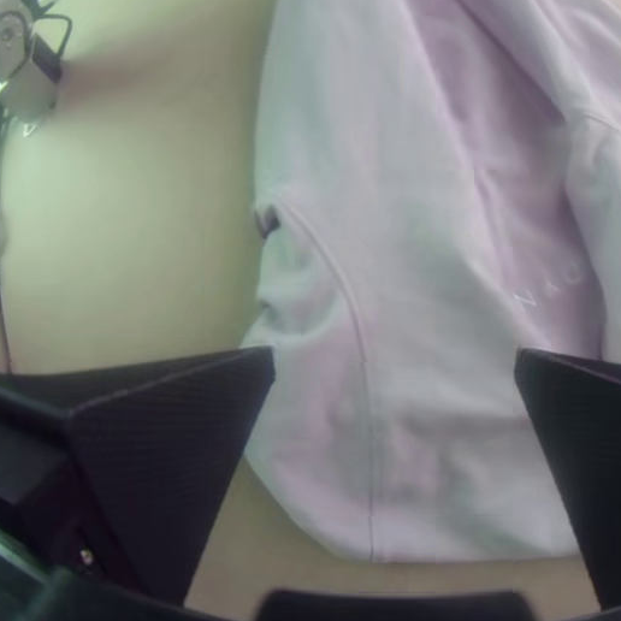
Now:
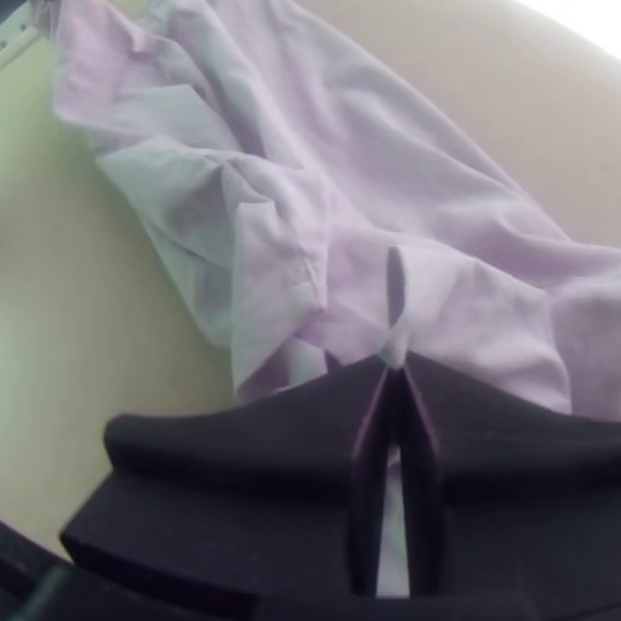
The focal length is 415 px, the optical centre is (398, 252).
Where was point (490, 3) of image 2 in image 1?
out of view
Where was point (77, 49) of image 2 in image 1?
out of view
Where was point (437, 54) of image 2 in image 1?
out of view
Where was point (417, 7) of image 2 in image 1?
out of view
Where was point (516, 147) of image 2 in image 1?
out of view
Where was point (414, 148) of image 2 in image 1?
out of view
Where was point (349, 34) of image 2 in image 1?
out of view
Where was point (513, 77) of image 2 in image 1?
out of view
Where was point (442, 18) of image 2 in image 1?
out of view
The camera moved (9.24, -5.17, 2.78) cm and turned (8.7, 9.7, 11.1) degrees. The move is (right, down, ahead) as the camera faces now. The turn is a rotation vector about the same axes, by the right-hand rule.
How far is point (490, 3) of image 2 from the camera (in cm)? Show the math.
Match in image 1: out of view, so can't triangulate
Depth by eye ≈ 35.1 cm
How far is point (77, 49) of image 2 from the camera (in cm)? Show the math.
Match in image 1: out of view, so can't triangulate
Depth by eye ≈ 21.7 cm
